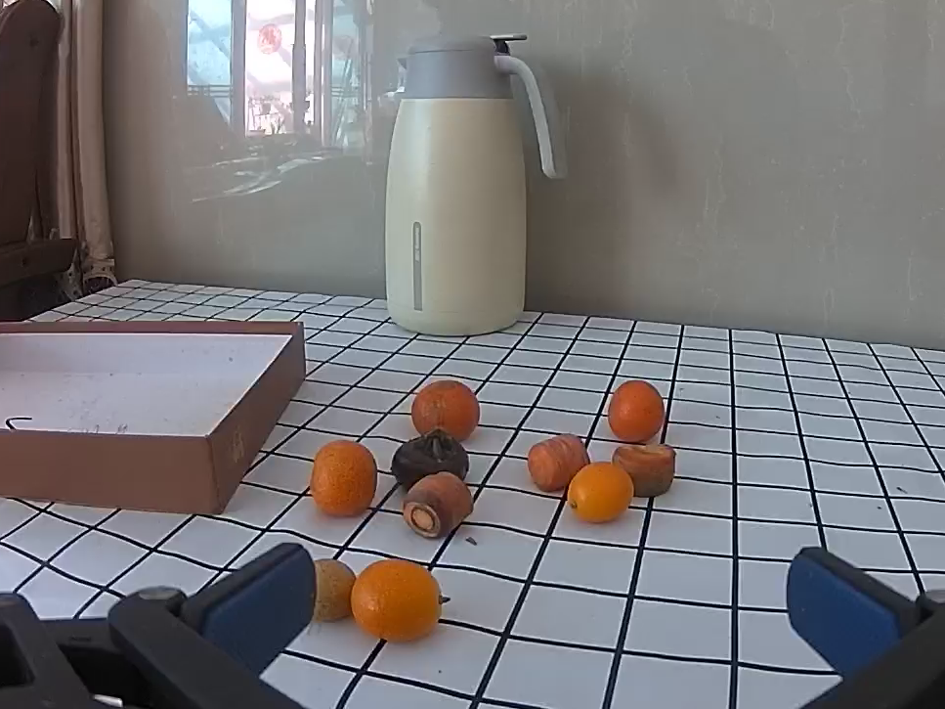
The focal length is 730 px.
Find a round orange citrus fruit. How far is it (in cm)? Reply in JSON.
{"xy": [444, 406], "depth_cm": 44.9}
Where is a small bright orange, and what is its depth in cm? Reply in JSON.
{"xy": [601, 490], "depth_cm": 37.1}
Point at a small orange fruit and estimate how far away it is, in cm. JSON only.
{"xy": [395, 600], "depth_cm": 27.4}
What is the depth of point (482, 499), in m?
0.398
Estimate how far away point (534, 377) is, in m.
0.574
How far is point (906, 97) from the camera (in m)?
0.628
